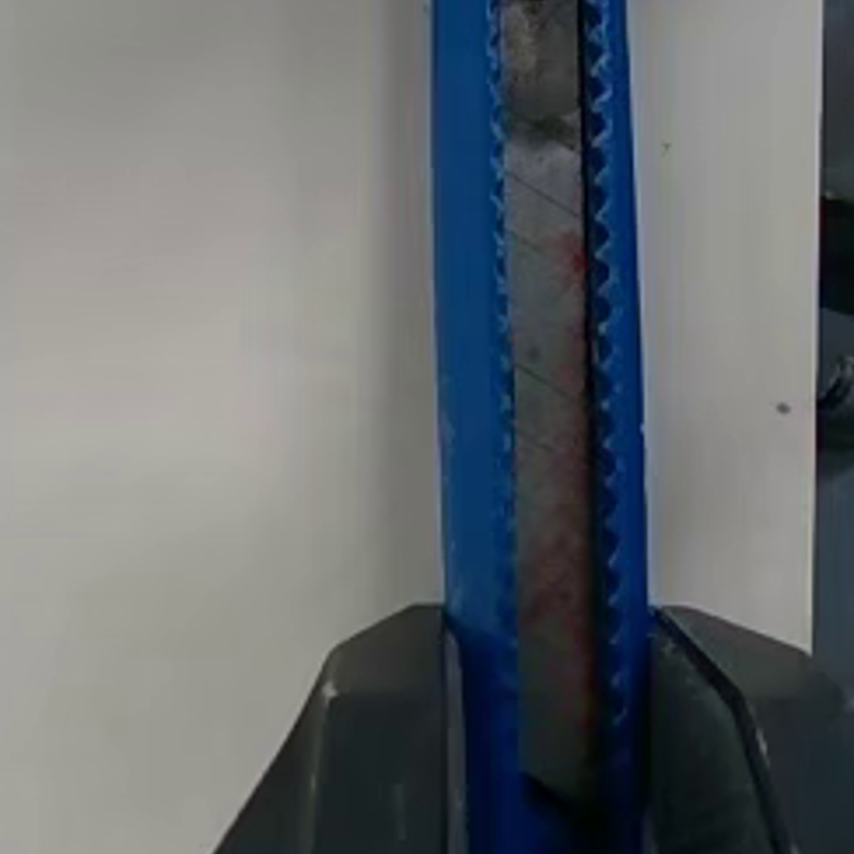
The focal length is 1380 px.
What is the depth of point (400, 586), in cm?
10.5
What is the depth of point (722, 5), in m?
0.11
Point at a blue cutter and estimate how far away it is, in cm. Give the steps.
Location: (530, 320)
Endpoints: (438, 388), (641, 382)
Span in pixels = √((641 - 438)² + (388 - 382)²) = 203 px
Real span ≈ 1.4 cm
Depth = focal length × real span / span in pixels = 1380 × 1.4 / 203 = 9.5 cm
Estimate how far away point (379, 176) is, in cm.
10.7
